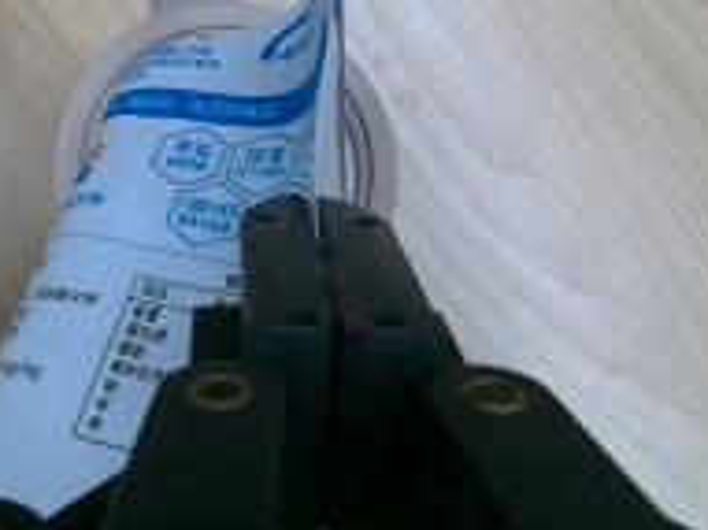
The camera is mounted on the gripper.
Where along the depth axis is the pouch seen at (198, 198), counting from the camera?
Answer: Approximately 0.140 m
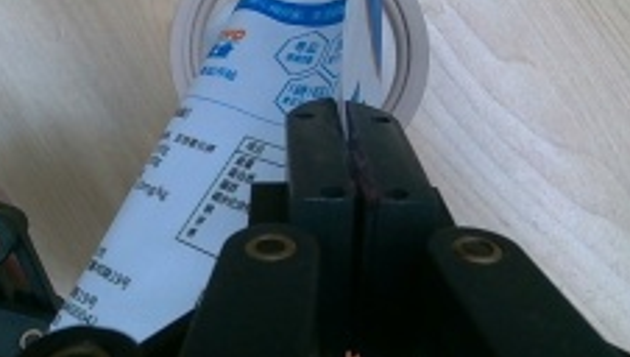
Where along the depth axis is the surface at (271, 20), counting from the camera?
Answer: Approximately 0.155 m
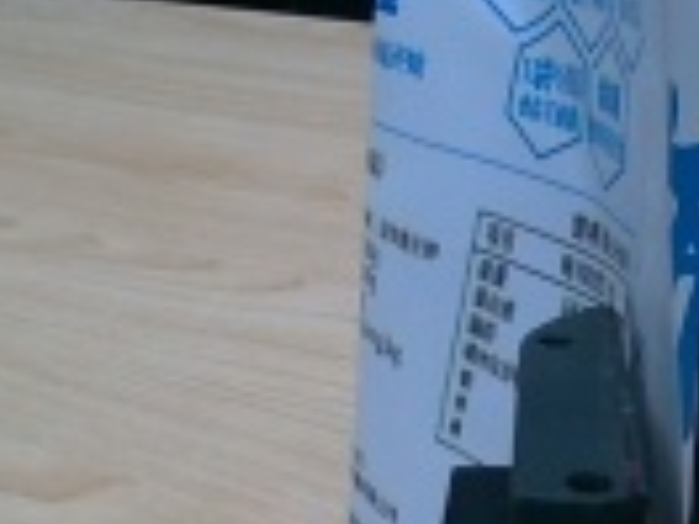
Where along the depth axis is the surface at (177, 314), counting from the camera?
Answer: Approximately 0.347 m
